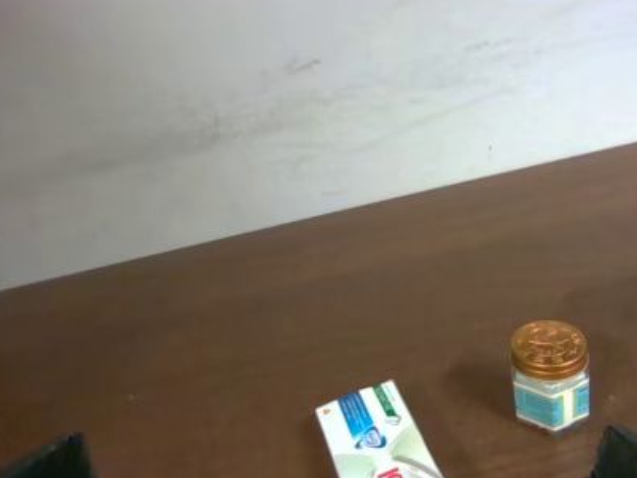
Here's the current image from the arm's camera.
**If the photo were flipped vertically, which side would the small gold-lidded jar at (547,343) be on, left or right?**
Right

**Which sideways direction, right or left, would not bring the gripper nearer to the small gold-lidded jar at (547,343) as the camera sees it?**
Left

